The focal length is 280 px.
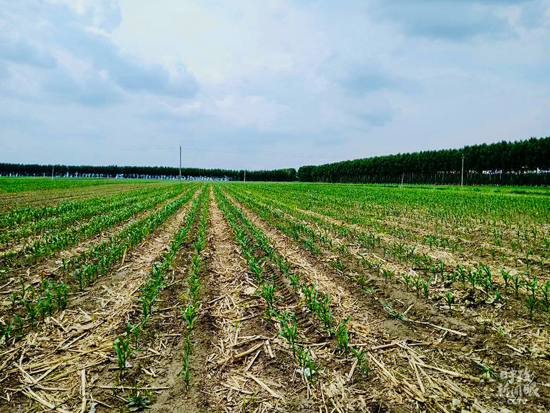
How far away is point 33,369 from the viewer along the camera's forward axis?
3018mm

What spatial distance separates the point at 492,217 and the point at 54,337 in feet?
48.2

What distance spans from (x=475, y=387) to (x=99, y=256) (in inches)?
287

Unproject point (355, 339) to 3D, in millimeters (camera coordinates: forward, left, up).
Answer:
(3568, -1018, -1677)

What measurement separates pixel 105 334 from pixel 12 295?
8.07ft

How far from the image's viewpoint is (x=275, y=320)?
4078mm

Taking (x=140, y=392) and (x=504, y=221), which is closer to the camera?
(x=140, y=392)

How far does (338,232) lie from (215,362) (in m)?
7.23

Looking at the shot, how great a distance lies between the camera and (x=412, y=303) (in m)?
4.37

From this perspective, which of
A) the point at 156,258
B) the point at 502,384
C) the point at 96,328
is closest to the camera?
the point at 502,384

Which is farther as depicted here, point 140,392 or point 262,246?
point 262,246

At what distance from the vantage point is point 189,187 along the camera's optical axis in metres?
44.3

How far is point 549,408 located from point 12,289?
24.4 ft

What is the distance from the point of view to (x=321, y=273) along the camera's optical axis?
5816mm

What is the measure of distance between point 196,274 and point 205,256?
1471 millimetres

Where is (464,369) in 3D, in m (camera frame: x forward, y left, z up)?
(2.93, -1.97, -1.69)

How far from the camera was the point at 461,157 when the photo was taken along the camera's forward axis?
51.5 metres

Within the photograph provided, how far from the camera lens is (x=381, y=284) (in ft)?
16.8

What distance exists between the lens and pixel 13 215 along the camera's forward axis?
1240cm

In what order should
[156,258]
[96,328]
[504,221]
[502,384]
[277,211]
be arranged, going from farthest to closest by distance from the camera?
[277,211], [504,221], [156,258], [96,328], [502,384]

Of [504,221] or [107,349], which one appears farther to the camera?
[504,221]

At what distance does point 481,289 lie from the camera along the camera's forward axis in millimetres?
4672

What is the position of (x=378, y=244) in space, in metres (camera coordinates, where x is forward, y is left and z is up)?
(7.89, -2.91, -1.05)
